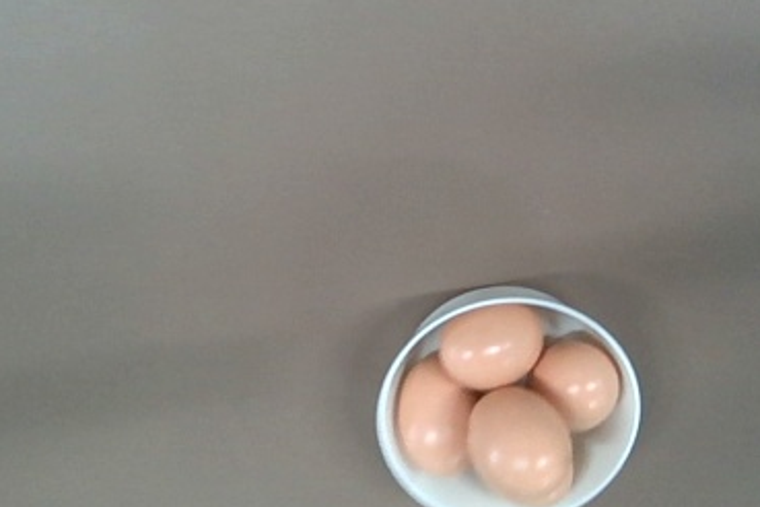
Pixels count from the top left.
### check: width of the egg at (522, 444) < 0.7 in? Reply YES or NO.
NO.

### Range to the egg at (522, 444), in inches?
12.9 in.

